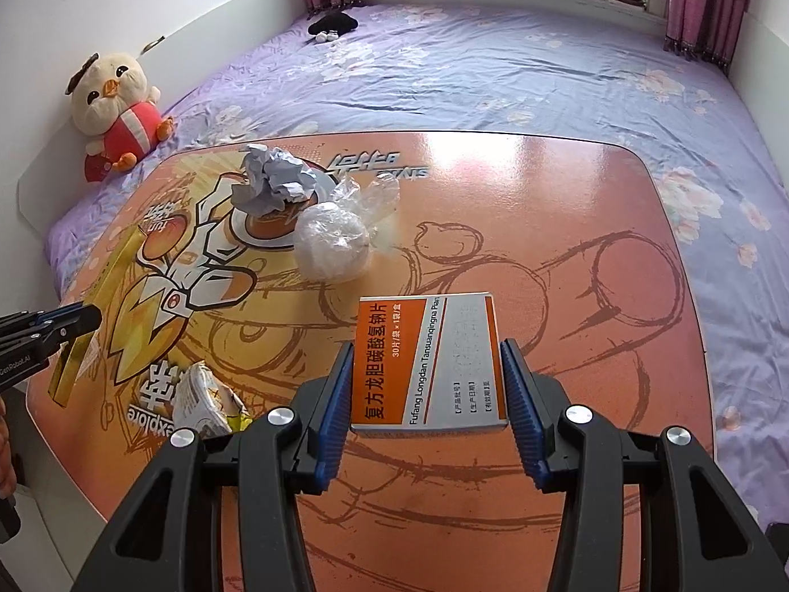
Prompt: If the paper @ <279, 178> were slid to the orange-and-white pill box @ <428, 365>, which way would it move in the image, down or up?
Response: down

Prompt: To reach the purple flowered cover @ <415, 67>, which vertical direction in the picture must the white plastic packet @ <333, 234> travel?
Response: up

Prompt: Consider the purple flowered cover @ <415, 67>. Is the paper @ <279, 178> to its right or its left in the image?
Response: left

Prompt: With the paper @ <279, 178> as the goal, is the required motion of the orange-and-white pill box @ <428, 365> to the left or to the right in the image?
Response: left

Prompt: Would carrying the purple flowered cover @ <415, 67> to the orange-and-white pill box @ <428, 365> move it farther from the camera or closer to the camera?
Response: closer

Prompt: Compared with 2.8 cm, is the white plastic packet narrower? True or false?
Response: false

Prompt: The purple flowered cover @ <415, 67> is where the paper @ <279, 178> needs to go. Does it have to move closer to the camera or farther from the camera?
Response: farther

